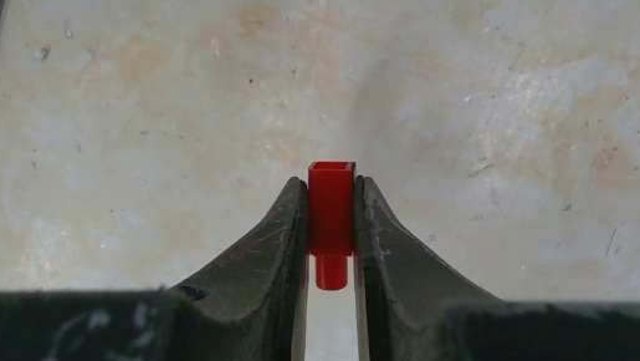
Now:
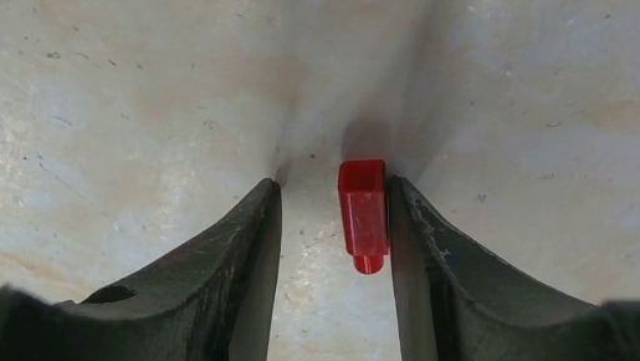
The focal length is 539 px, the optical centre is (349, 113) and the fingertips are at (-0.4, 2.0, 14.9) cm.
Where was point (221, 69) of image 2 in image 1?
[250, 140]
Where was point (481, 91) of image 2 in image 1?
[421, 151]
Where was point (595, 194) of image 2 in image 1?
[516, 232]
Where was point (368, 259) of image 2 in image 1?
[335, 275]
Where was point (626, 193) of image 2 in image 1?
[538, 231]
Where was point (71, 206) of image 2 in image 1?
[137, 251]
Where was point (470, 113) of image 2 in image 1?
[415, 167]
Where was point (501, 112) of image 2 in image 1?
[436, 166]
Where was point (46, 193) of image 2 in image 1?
[121, 240]
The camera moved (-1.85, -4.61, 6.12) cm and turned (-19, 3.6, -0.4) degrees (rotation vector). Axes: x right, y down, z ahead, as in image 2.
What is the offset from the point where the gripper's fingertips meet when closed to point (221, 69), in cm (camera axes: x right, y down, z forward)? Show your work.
In image 1: (250, 140)
Lens distortion: small
With the camera's turn undone = (250, 140) rotated by (19, -3.6, 0.4) degrees = (210, -45)
Parallax in y = -45 − 69 = -114 px
Pixels from centre = -45 − 113 = -158 px
Depth = (focal length × move down − pixels from centre × move ahead) / parallax = (539 × (-4.61) − (-158) × 6.12) / (-114) = (-2484.79 − (-966.96)) / (-114) = -1517.83 / (-114) = 13.3 cm
Right of the camera = (x − centre x) × depth / focal length = (221 − 349) × 13.3 / 539 = -3.2 cm
Down from the camera = (y − centre y) × depth / focal length = (69 − 113) × 13.3 / 539 = -1.1 cm
Offset = (right, down, depth) − fingertips = (-3.2, -1.1, 13.3) − (-0.4, 2.0, 14.9) = (-2.8, -3.1, -1.6) cm
If I closed now, would that point be between the fingertips? no
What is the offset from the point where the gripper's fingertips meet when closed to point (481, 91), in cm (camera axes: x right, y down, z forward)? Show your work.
In image 1: (421, 151)
Lens distortion: small
With the camera's turn undone = (421, 151) rotated by (19, -3.6, 0.4) degrees = (389, -30)
Parallax in y = -30 − 91 = -121 px
Pixels from centre = -30 − 113 = -143 px
Depth = (focal length × move down − pixels from centre × move ahead) / parallax = (539 × (-4.61) − (-143) × 6.12) / (-121) = (-2484.79 − (-875.16)) / (-121) = -1609.63 / (-121) = 13.3 cm
Right of the camera = (x − centre x) × depth / focal length = (481 − 349) × 13.3 / 539 = 3.3 cm
Down from the camera = (y − centre y) × depth / focal length = (91 − 113) × 13.3 / 539 = -0.5 cm
Offset = (right, down, depth) − fingertips = (3.3, -0.5, 13.3) − (-0.4, 2.0, 14.9) = (3.7, -2.5, -1.6) cm
If I closed now, would that point be between the fingertips? no
